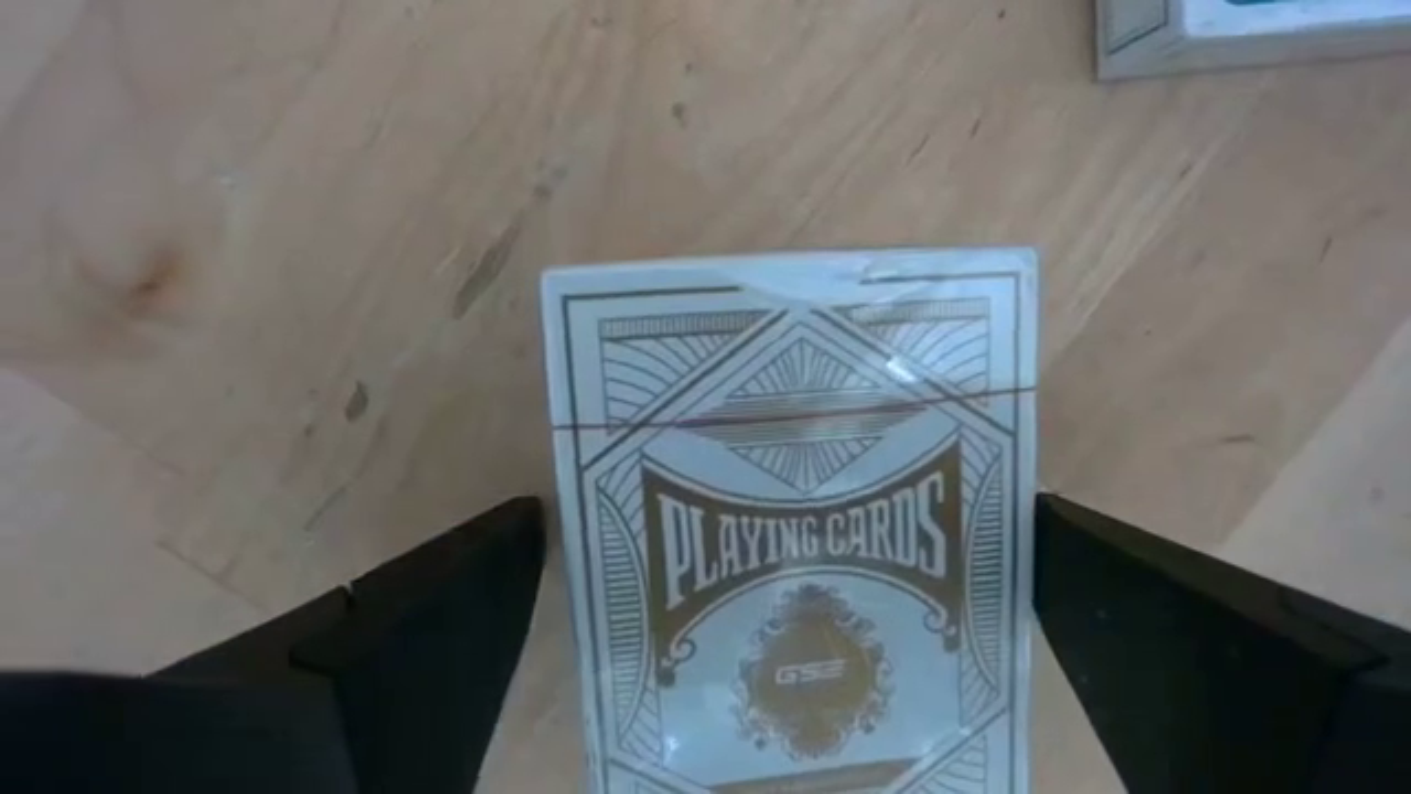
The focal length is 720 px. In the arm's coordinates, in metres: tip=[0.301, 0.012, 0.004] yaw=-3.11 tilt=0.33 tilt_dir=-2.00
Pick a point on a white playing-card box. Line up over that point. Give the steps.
White playing-card box: at (790, 530)
Where the gripper would land: (778, 522)
Gap right in the image ≈ -0.003 m
Gap up in the image ≈ 0.003 m
Image right, in the arm's axes = (cos(yaw), sin(yaw)) = (cos(-3.11), sin(-3.11)) = (-1.000, -0.032)
Image up, in the arm's axes = (-sin(yaw), cos(yaw)) = (0.032, -1.000)
Move = gap right × image right + gap up × image up = -0.003 × (-1.000, -0.032) + 0.003 × (0.032, -1.000) = (0.003, -0.003) m
Target = tip + move = (0.301, 0.012) + (0.003, -0.003) = (0.304, 0.009) m
Length of the move = √(0.003² + (-0.003)²) = 0.004 m
Already lined up (within 0.02 m)? 0.004 < 0.02, so yes
